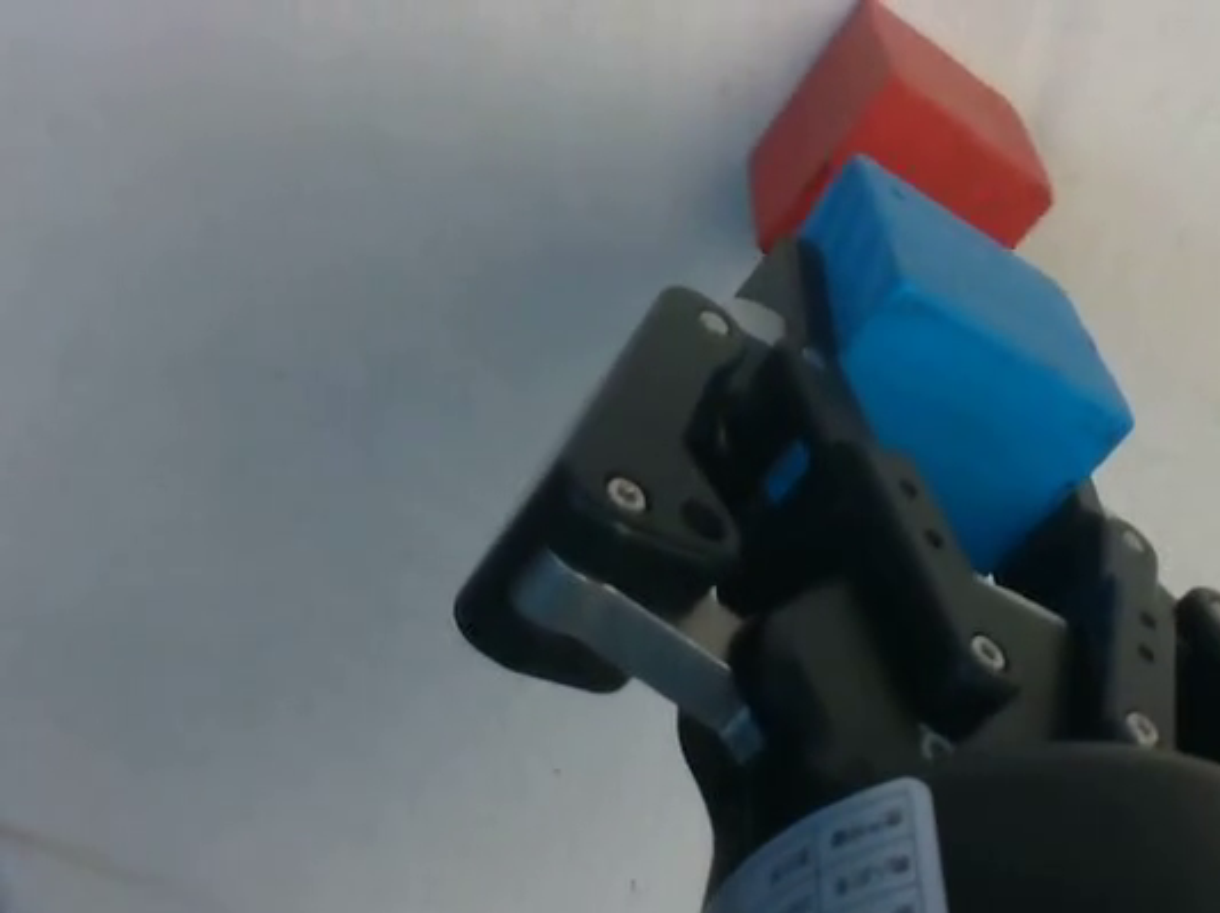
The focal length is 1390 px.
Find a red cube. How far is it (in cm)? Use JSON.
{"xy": [902, 133], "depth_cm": 30.1}
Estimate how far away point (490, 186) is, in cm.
35.9
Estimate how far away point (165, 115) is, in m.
0.345
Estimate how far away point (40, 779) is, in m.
0.492
